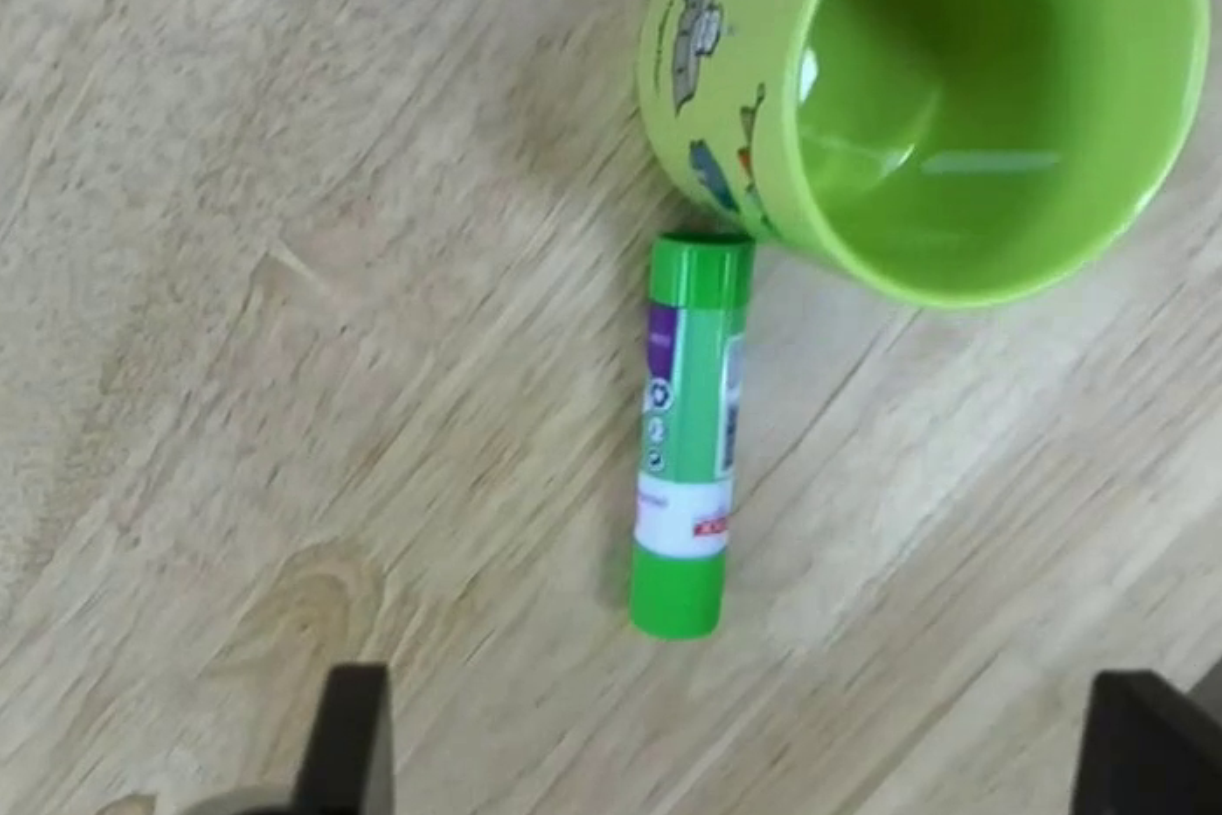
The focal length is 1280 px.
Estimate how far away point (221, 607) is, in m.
0.349
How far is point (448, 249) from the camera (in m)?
0.324
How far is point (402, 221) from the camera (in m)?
0.319
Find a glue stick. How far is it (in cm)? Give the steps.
Location: (687, 434)
Edge pixels: (674, 638), (702, 235)
Size in the image = √((702 - 674)² + (638 - 235)²) = 404 px
Actual size ≈ 10.8 cm
Distance = focal length · actual size / size in the image = 1280 · 10.8 / 404 = 34.2 cm
